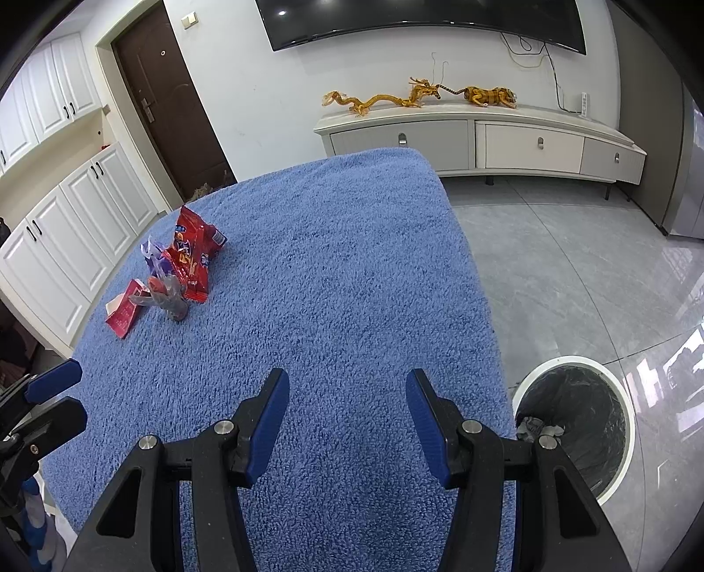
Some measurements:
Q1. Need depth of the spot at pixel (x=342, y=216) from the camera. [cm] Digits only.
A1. 27.7

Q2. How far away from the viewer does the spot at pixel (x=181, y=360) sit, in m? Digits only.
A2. 0.205

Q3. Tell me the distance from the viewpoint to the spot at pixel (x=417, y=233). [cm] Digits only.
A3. 23.1

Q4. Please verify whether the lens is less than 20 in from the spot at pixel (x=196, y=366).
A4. Yes.

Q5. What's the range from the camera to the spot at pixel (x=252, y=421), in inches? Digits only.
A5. 3.1

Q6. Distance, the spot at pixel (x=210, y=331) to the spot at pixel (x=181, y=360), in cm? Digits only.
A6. 3.8

